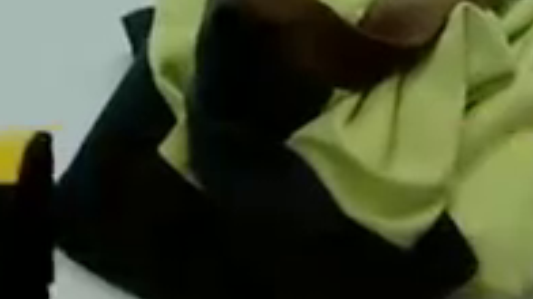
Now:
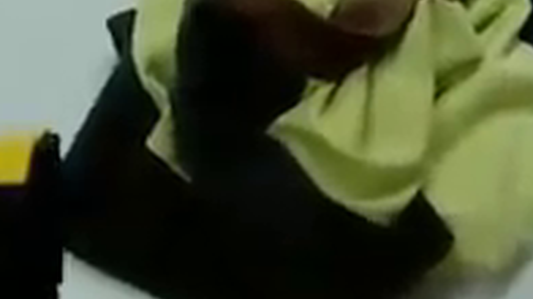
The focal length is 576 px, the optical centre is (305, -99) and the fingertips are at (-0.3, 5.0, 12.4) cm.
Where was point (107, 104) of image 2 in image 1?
[119, 107]
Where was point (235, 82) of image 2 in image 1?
[255, 90]
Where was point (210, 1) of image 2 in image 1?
[233, 3]
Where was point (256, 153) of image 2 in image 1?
[275, 166]
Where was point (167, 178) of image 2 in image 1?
[179, 187]
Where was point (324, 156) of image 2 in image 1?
[347, 171]
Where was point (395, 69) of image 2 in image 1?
[425, 81]
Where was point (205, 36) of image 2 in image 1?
[225, 40]
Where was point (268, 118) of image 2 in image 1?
[289, 129]
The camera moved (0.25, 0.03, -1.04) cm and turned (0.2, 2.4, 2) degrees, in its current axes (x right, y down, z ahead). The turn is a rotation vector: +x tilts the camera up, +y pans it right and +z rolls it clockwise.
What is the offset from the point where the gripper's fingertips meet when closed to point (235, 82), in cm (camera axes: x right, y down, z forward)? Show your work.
Match in image 1: (255, 90)
Lens distortion: small
With the camera's turn undone = (255, 90) rotated by (-0.2, -2.4, -2) degrees = (237, 95)
Parallax in y = 95 - 82 = 13 px
Pixels from centre = 95 - (-99) = 194 px
Depth = (focal length * move down - pixels from centre * move ahead) / parallax = (576 * 0.03 - 194 * (-1.04)) / 13 = (17.28 - (-201.76)) / 13 = 219.04 / 13 = 16.8 cm
Right of the camera ~ -2.1 cm
Down from the camera ~ 5.5 cm
Offset = (right, down, depth) - fingertips = (-2.1, 5.5, 16.8) - (-0.3, 5.0, 12.4) = (-1.8, 0.5, 4.4) cm
Between the fingers? no
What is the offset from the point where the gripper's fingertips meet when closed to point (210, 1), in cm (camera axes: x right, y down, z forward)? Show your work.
Match in image 1: (233, 3)
Lens distortion: small
With the camera's turn undone = (233, 3) rotated by (-0.2, -2.4, -2) degrees = (212, 9)
Parallax in y = 9 - 1 = 8 px, too small to triangulate
Depth ~ 17.4 cm
Right of the camera = (x - centre x) * depth / focal length = (210 - 305) * 17.4 / 576 = -2.9 cm
Down from the camera = (y - centre y) * depth / focal length = (1 - (-99)) * 17.4 / 576 = 3.0 cm
Offset = (right, down, depth) - fingertips = (-2.9, 3.0, 17.4) - (-0.3, 5.0, 12.4) = (-2.6, -2.0, 5.0) cm
Between the fingers? no
